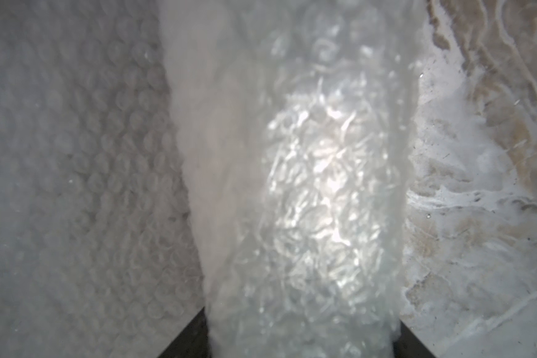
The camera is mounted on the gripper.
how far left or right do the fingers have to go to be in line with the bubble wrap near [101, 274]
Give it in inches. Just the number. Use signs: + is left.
4

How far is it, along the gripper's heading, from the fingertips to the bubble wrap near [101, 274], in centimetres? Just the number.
3

